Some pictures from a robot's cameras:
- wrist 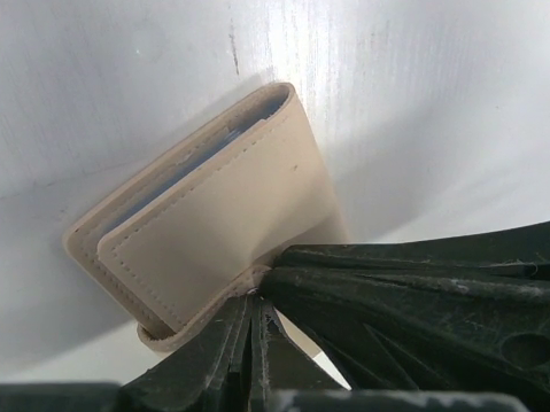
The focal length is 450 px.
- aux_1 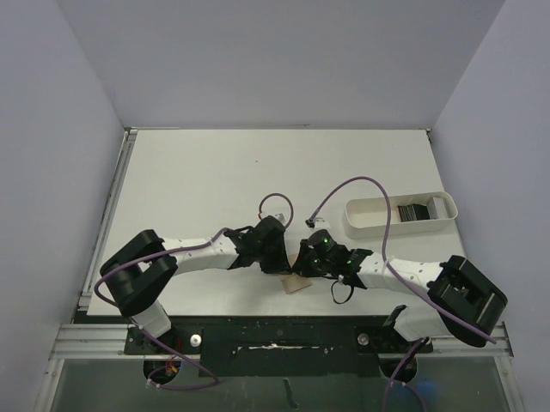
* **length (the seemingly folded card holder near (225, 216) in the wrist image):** 0.076 m
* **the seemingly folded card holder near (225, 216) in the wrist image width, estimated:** 0.050 m
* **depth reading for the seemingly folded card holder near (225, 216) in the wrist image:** 0.132 m
